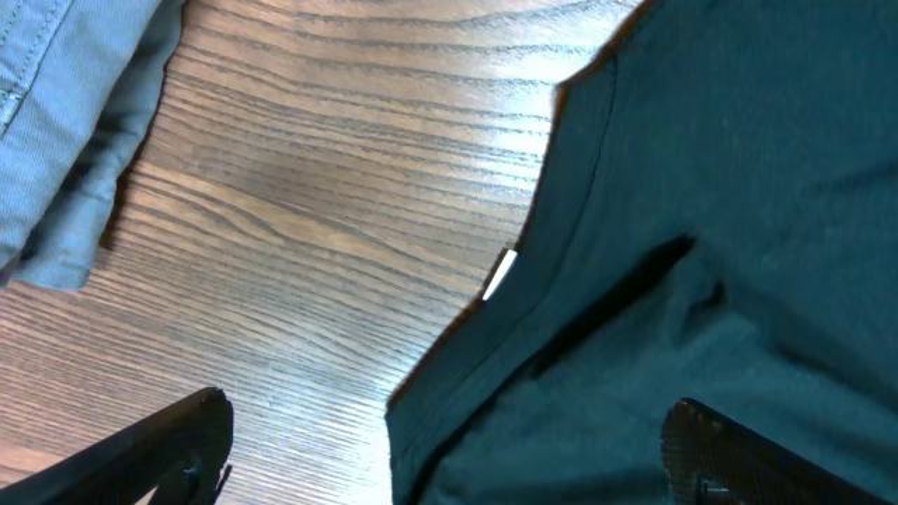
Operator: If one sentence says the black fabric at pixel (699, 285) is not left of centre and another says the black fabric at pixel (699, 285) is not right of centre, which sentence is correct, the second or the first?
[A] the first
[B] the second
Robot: A
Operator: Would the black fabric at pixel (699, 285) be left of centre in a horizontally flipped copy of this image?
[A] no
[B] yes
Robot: B
